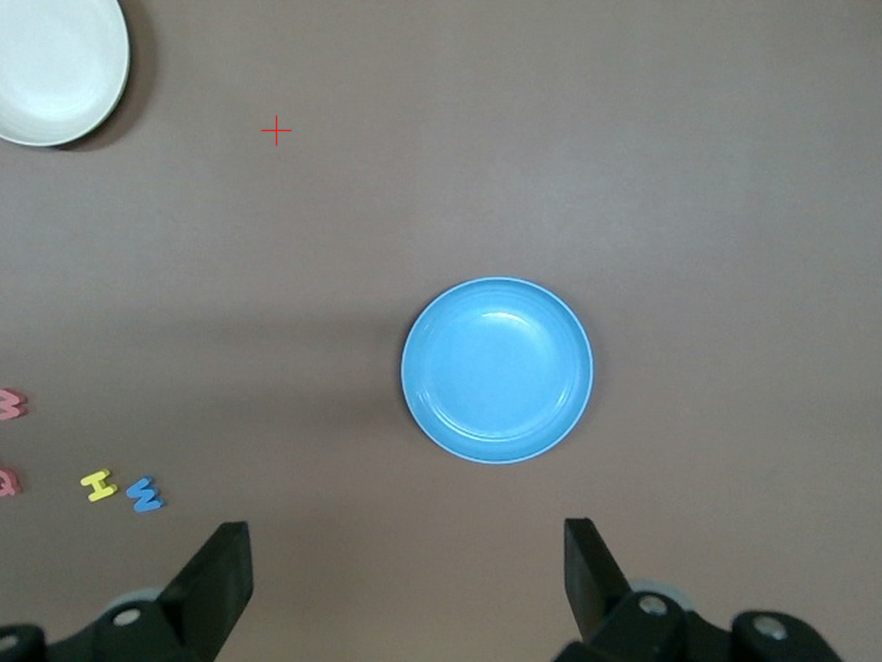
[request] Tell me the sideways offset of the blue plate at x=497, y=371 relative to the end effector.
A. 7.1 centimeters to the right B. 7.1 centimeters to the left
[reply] A. 7.1 centimeters to the right
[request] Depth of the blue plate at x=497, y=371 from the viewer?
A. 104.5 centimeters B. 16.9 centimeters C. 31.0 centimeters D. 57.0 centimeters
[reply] D. 57.0 centimeters
